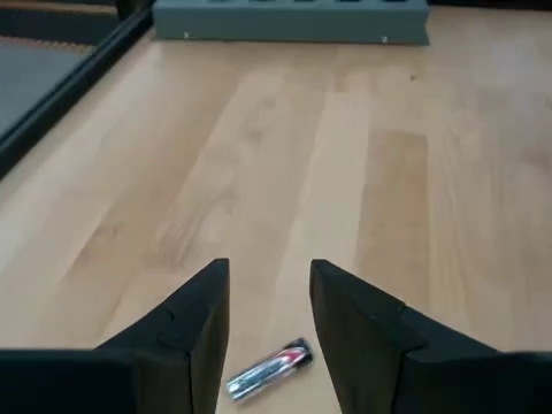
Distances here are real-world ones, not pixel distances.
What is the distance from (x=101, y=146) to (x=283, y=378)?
269 mm

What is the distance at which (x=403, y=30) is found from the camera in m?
0.449

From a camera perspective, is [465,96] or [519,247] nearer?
[519,247]

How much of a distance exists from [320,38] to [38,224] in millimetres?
375

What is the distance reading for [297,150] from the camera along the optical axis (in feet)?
1.113

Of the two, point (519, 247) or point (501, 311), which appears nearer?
point (501, 311)

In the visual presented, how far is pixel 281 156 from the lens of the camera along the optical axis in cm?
33.3

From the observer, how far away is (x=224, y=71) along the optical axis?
431mm

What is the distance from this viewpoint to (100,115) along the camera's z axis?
1.243ft

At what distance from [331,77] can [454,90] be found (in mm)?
125

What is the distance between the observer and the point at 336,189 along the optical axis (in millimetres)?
307

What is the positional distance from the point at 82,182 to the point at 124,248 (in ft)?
0.300

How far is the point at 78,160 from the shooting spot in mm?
332

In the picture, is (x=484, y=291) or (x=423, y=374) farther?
(x=484, y=291)

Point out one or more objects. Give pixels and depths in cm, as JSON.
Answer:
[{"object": "battery", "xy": [269, 370], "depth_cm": 20.3}]

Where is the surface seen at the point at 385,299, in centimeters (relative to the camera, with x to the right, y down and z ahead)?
(2.3, 1.9, 8.0)

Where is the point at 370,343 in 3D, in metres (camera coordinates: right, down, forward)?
(0.018, 0.026, 0.071)

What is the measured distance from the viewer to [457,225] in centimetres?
28.3
